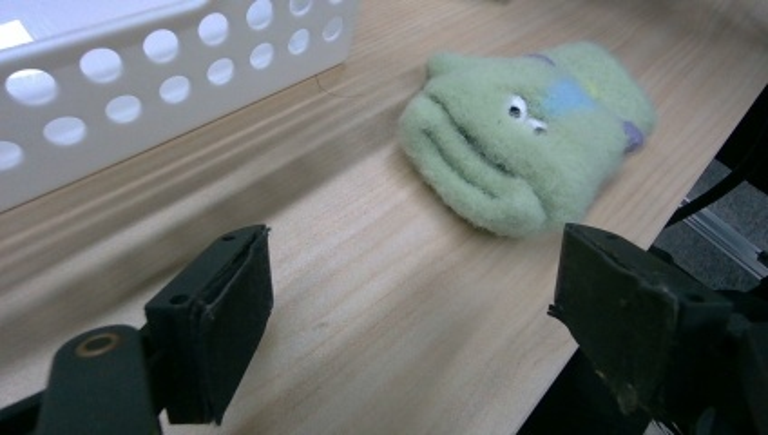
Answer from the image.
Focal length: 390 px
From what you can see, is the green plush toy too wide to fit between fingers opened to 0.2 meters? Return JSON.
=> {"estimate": false}
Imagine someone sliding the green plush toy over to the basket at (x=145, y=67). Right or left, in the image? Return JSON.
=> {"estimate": "left"}
